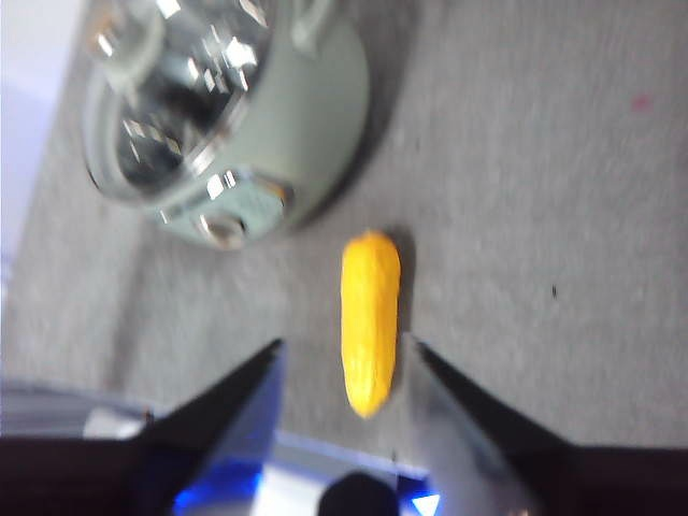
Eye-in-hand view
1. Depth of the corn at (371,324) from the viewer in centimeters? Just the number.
35.6
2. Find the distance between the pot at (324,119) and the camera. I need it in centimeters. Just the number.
37.3
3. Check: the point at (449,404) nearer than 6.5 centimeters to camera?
no
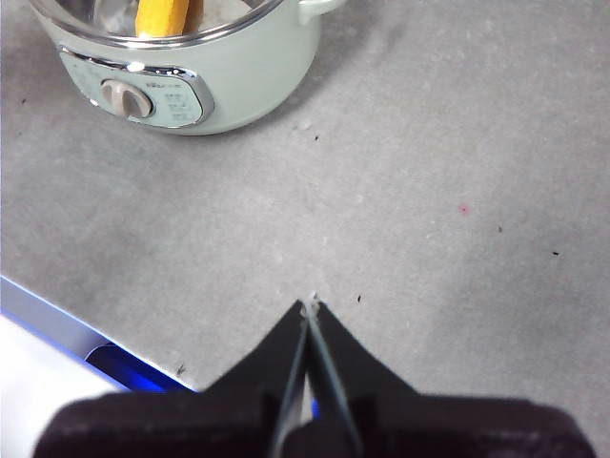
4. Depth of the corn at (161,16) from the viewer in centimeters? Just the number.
37.5
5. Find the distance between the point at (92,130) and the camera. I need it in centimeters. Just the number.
43.3
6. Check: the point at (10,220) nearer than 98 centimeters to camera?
yes
